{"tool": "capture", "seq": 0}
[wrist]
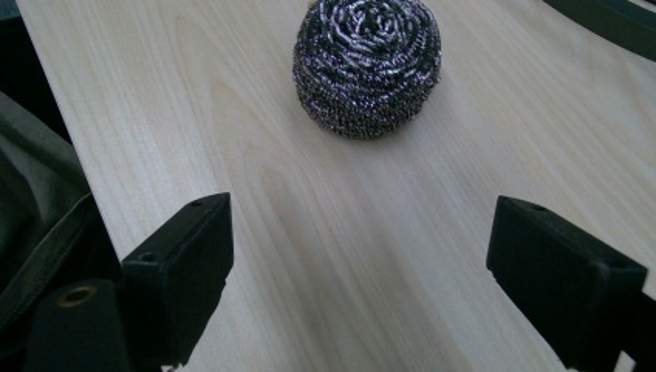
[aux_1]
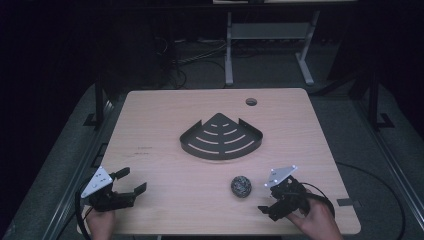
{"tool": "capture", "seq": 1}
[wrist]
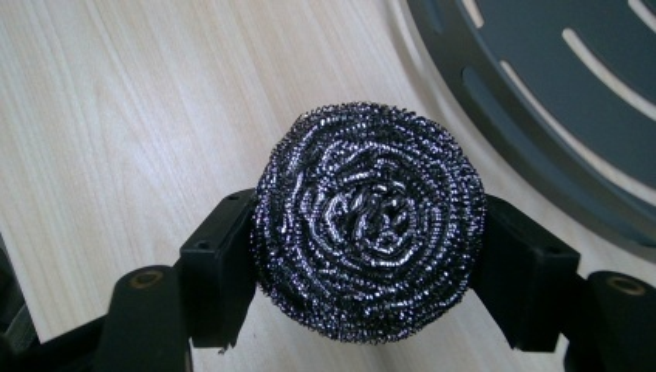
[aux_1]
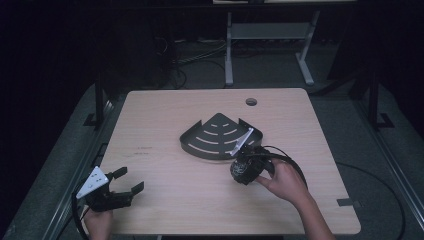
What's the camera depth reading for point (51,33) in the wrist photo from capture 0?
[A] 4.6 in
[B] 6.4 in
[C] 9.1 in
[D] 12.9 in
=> B
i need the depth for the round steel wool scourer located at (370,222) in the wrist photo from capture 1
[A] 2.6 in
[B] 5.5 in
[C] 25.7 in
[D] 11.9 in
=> A
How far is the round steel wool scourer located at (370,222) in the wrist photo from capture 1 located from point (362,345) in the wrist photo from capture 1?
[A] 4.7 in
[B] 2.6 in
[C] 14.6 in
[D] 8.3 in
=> A
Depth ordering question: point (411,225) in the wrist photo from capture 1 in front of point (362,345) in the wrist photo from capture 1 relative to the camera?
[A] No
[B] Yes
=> B
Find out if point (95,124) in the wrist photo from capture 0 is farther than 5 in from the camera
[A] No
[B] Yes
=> B
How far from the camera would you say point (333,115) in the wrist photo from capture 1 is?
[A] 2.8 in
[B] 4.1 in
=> A
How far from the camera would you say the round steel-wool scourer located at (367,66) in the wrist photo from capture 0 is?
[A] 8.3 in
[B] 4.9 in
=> B
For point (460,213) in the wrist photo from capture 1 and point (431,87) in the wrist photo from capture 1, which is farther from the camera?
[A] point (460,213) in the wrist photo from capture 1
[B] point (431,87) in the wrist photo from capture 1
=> B
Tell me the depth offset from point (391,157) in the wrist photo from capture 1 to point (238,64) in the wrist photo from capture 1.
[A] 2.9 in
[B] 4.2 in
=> B
